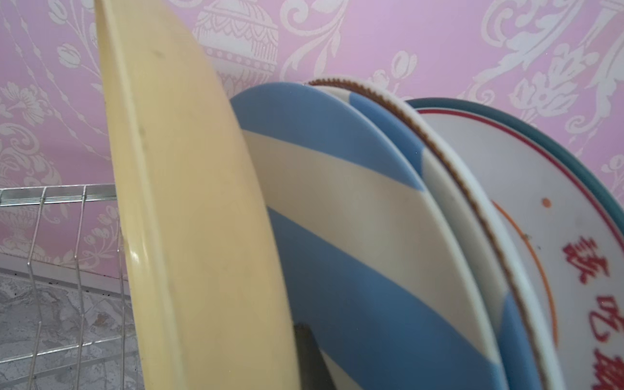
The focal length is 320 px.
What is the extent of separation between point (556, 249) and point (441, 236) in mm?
82

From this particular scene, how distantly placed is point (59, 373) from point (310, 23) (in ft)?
1.615

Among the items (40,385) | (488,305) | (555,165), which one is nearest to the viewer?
(488,305)

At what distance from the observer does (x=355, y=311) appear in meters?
0.102

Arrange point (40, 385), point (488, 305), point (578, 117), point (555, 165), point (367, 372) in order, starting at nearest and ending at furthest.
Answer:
point (488, 305)
point (367, 372)
point (555, 165)
point (578, 117)
point (40, 385)

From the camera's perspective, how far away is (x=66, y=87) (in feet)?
0.971

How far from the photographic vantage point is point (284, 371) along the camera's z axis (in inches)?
2.70

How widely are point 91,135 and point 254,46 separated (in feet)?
0.714

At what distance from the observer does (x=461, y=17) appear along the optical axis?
0.269 metres

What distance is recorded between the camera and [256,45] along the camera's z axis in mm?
277

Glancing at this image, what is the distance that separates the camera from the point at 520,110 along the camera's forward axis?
1.075ft

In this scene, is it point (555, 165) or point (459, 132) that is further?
point (459, 132)

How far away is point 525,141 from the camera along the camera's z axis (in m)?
0.136

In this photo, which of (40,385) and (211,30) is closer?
(211,30)

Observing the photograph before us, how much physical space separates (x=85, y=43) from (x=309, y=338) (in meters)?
0.326

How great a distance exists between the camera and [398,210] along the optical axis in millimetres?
90

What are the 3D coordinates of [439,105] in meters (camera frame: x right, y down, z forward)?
(0.058, -0.040, 0.158)

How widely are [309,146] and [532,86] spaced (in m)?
0.289

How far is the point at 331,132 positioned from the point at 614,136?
14.67 inches

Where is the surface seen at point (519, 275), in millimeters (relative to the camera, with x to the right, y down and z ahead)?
(43, 15, 77)

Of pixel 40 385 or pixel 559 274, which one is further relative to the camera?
pixel 40 385

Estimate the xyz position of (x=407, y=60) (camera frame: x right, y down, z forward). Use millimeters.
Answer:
(83, -113, 292)

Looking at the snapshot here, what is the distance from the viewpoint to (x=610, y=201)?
0.402ft
